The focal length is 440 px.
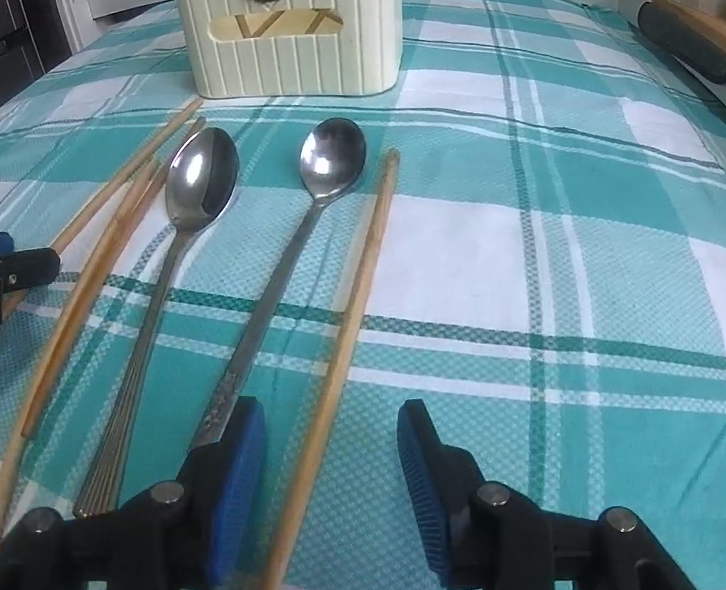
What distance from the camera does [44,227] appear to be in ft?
0.694

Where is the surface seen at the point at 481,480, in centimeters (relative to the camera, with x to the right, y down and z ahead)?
(2.6, 3.9, 8.6)

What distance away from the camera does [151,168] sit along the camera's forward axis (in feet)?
0.764

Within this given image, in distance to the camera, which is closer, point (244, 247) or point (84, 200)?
point (244, 247)

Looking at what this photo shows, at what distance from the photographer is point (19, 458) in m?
0.118

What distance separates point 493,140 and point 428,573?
0.758 ft

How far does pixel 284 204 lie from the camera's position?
0.211m

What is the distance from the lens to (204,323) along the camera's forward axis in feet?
0.537

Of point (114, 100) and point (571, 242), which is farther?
point (114, 100)

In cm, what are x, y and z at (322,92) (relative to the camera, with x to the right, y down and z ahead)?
(-2.7, -14.5, 29.1)

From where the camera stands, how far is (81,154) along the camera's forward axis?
0.266 metres

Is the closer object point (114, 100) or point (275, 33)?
point (275, 33)

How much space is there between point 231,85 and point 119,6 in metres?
0.686

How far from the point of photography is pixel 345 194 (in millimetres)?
214

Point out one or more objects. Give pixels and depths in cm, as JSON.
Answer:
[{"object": "outer chopstick", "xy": [365, 284], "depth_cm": 17.4}]

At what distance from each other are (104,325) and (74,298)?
0.023m

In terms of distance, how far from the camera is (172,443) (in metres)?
0.130

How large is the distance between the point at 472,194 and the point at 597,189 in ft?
0.254
